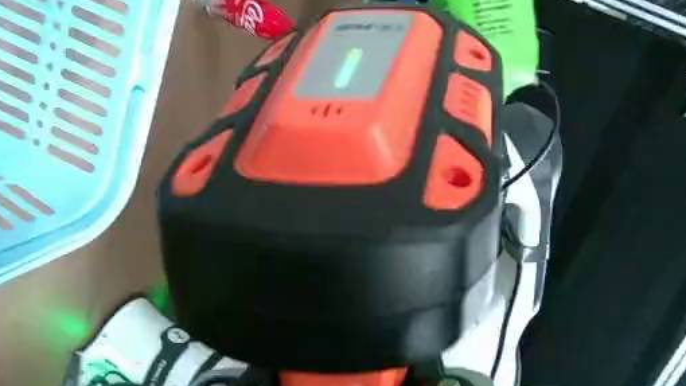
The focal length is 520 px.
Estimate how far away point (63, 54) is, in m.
0.456
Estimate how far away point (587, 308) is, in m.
1.393
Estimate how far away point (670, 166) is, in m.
1.269
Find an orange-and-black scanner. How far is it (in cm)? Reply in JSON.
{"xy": [331, 213], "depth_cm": 8.3}
